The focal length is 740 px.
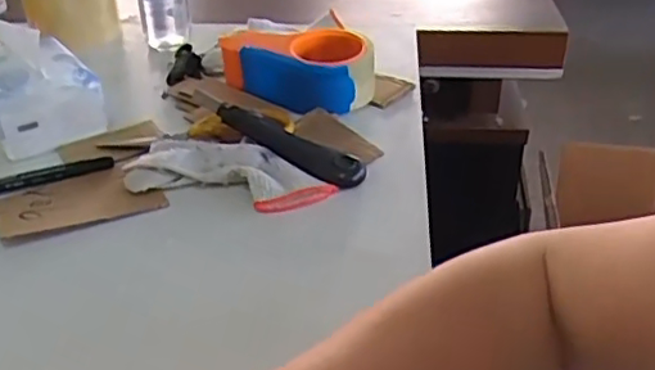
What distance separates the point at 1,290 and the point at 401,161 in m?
0.378

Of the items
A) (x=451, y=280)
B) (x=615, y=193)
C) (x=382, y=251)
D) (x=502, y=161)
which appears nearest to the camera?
(x=451, y=280)

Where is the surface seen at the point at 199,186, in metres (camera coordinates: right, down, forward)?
(-0.109, 0.002, 0.628)

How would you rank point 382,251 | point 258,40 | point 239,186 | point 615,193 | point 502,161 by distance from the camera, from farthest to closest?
point 502,161 > point 615,193 > point 258,40 > point 239,186 > point 382,251

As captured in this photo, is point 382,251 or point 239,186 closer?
point 382,251

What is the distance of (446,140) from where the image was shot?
3.360 ft

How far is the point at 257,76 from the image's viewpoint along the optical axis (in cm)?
74.3

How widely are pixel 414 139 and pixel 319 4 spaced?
484 mm

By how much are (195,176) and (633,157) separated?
1.582 ft

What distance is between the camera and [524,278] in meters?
0.364

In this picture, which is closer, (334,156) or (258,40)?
(334,156)

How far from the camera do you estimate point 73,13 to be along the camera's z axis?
90.9cm

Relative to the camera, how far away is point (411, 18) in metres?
0.993

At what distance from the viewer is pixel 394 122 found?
719 millimetres

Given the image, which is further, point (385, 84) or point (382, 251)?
point (385, 84)

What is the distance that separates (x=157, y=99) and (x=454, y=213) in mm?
521

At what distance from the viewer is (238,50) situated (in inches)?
29.36

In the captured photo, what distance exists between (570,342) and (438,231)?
0.789 metres

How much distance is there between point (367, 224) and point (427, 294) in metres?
0.218

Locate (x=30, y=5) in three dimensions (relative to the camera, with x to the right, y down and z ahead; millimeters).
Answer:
(-372, -224, 907)

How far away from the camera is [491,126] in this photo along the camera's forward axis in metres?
1.027

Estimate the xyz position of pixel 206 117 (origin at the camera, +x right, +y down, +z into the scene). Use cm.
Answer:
(-11.6, -6.5, 70.1)

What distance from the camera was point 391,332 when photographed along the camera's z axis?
34.7 centimetres
